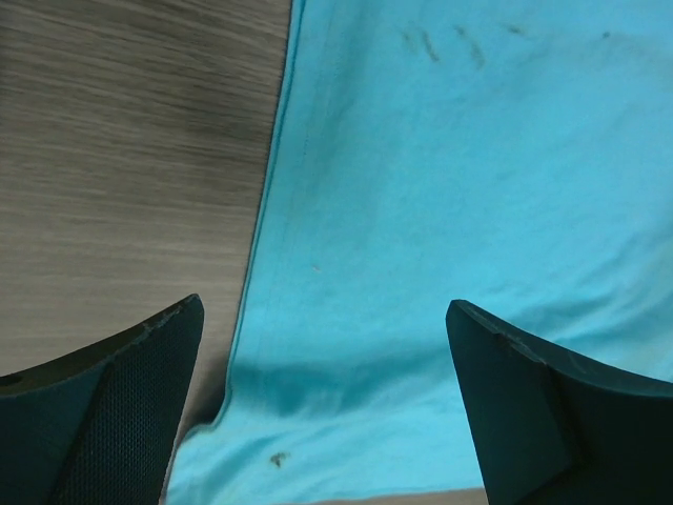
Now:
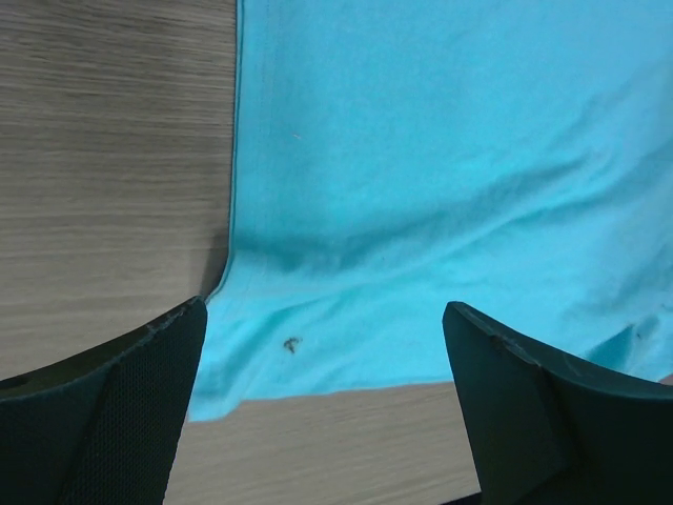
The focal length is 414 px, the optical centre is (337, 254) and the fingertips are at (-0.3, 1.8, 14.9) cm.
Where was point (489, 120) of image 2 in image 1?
[522, 256]
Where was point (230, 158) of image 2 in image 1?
[241, 287]
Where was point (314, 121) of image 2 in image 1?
[338, 255]
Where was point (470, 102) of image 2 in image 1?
[505, 239]
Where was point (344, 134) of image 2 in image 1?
[368, 267]
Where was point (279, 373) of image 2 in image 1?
[261, 485]
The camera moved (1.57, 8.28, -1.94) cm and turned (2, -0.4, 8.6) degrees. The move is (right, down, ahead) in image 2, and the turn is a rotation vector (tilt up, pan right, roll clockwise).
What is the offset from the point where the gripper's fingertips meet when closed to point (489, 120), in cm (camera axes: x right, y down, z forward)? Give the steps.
Same point in image 1: (522, 256)
Lens distortion: small
Without the rotation = (522, 256) rotated by (-2, 0.4, -8.6) degrees = (525, 242)
Parallax in y = 242 - 120 = 122 px
Pixels from centre = 242 - 254 = -12 px
Depth = (focal length · move down - pixels from centre · move ahead) / parallax = (414 · 8.28 - (-12) · (-1.94)) / 122 = (3427.92 - 23.28) / 122 = 3404.64 / 122 = 27.9 cm
Right of the camera ≈ 10.4 cm
Down from the camera ≈ -9.2 cm
From the fingertips = (right, down, depth) - fingertips = (10.4, -9.2, 27.9) - (-0.3, 1.8, 14.9) = (10.7, -11.0, 13.0) cm
Between the fingers? no
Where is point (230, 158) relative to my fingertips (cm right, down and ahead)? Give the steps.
Same point in image 1: (241, 287)
Lens distortion: small
Without the rotation = (241, 287) rotated by (-2, 0.4, -8.6) degrees = (251, 315)
Parallax in y = 315 - 158 = 157 px
Pixels from centre = 315 - 254 = 61 px
Depth = (focal length · move down - pixels from centre · move ahead) / parallax = (414 · 8.28 - 61 · (-1.94)) / 157 = (3427.92 - (-118.34)) / 157 = 3546.26 / 157 = 22.6 cm
Right of the camera = (x - centre x) · depth / focal length = (230 - 337) · 22.6 / 414 = -5.8 cm
Down from the camera = (y - centre y) · depth / focal length = (158 - 254) · 22.6 / 414 = -5.2 cm
From the fingertips = (right, down, depth) - fingertips = (-5.8, -5.2, 22.6) - (-0.3, 1.8, 14.9) = (-5.5, -7.0, 7.7) cm
Between the fingers? no
